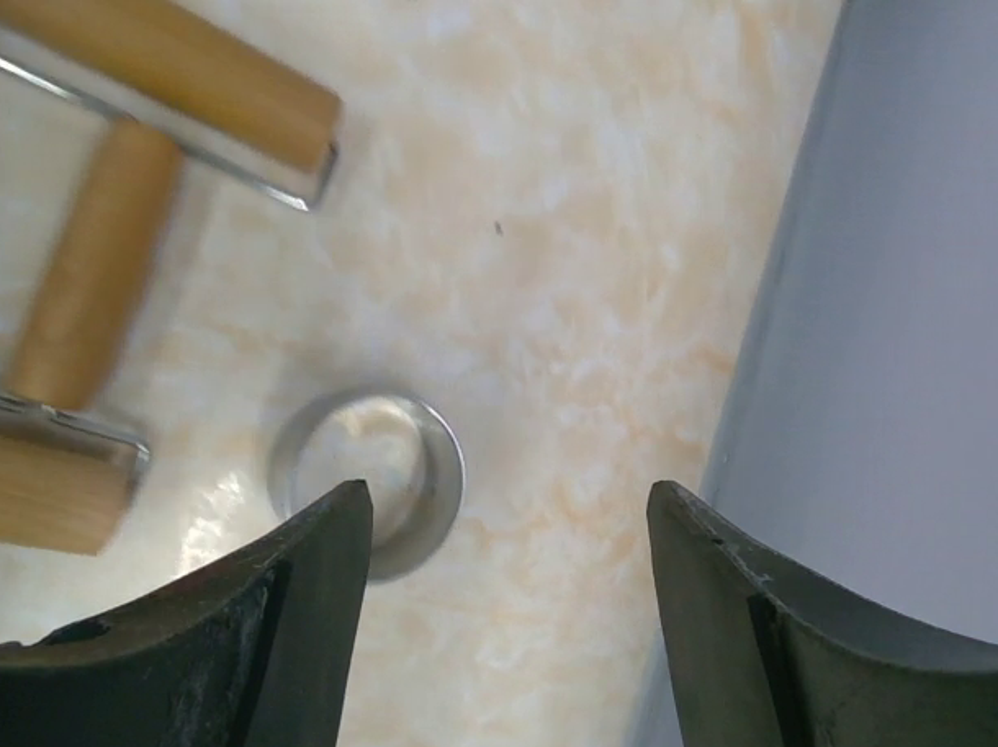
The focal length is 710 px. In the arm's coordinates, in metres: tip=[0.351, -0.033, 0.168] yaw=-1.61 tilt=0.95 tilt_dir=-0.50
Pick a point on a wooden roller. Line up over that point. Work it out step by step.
Wooden roller: pixel (144, 41)
Going straight down, the gripper lands at: (313, 432)
Error right in the picture ≈ -0.059 m
Error up in the picture ≈ 0.125 m
Picture right, in the arm's axes = (cos(yaw), sin(yaw)) = (cos(-1.61), sin(-1.61)) = (-0.039, -0.999)
Picture up, in the arm's axes = (-sin(yaw), cos(yaw)) = (0.999, -0.039)
Move = error right × picture right + error up × picture up = -0.059 × (-0.039, -0.999) + 0.125 × (0.999, -0.039) = (0.127, 0.054) m
Target = tip + move = (0.351, -0.033) + (0.127, 0.054) = (0.478, 0.021) m
Distance to move = √(0.127² + 0.054²) = 0.138 m
Already lined up (within 0.02 m)? 0.138 ≥ 0.02, so no
